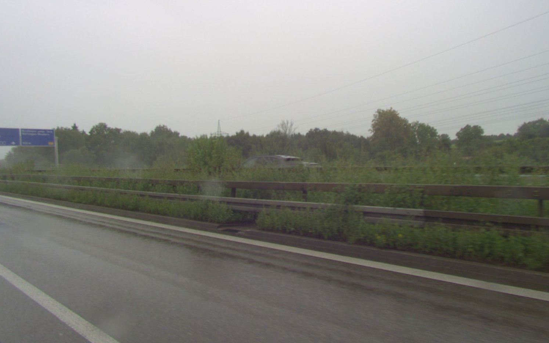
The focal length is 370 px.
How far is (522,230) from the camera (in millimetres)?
5155

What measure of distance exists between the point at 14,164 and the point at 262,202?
29806mm

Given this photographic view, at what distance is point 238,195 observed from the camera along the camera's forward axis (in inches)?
426

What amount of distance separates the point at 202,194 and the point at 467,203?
7234mm

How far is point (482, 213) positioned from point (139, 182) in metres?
10.6

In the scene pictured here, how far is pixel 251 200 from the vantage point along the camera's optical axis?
8886mm

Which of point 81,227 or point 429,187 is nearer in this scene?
point 429,187

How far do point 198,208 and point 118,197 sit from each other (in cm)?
471

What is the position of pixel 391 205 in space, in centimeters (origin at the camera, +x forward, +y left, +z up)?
(694, -222, -63)

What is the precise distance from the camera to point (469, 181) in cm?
675

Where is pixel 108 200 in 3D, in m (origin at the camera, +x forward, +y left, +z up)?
(13.48, 6.04, -1.01)

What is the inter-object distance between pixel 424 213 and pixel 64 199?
51.2 feet

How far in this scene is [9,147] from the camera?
78.8m

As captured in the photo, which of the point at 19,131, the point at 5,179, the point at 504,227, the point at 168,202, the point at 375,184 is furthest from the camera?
the point at 19,131

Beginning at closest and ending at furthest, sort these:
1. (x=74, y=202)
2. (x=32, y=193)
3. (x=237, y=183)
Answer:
1. (x=237, y=183)
2. (x=74, y=202)
3. (x=32, y=193)

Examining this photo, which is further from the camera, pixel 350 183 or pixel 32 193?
pixel 32 193

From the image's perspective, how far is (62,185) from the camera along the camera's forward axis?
18.2 metres

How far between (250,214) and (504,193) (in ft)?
19.6

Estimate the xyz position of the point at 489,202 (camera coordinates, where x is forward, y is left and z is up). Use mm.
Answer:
(6096, -3597, -508)

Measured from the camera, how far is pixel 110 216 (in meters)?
13.5

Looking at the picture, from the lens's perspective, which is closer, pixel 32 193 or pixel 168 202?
pixel 168 202

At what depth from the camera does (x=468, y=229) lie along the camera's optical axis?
5628mm

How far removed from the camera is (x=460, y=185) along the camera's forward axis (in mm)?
5952
